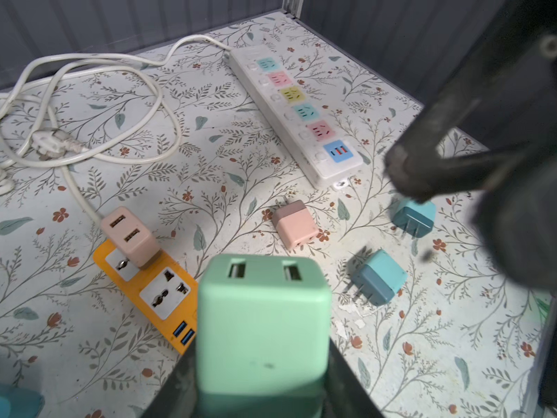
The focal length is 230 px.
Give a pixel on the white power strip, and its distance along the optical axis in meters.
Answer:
[294,108], 0.375 meters

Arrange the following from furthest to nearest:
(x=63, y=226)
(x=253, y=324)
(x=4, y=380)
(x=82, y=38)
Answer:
(x=82, y=38)
(x=63, y=226)
(x=4, y=380)
(x=253, y=324)

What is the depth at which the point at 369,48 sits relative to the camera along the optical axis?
59.1 centimetres

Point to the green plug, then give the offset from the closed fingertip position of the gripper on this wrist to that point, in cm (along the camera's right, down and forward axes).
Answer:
(261, 318), offset (0.4, -2.2, -2.8)

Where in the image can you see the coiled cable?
(70, 108)

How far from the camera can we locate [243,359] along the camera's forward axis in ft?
0.22

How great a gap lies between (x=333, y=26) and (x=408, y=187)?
70.1 centimetres

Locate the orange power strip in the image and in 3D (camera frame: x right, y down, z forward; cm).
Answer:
(156, 289), at (-11.4, 7.0, 21.1)

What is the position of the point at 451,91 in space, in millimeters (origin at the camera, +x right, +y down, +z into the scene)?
(51, -33, 75)

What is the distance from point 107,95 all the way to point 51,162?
15.8cm

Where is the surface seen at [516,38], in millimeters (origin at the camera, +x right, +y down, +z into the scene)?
(66, -44, 71)

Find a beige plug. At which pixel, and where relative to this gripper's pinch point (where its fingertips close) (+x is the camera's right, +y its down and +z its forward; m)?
(129, 235), offset (-0.116, -0.030, 0.092)

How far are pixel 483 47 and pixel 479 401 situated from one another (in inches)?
12.59

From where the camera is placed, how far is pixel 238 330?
0.07 metres

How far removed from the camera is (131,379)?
199 mm

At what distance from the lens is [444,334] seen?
27.8 cm

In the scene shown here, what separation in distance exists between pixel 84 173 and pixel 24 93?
6.87 inches

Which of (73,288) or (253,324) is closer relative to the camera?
(253,324)

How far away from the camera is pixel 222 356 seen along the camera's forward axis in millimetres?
67

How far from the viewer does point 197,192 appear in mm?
303

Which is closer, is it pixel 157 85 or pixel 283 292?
pixel 283 292

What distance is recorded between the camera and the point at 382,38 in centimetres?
56.1
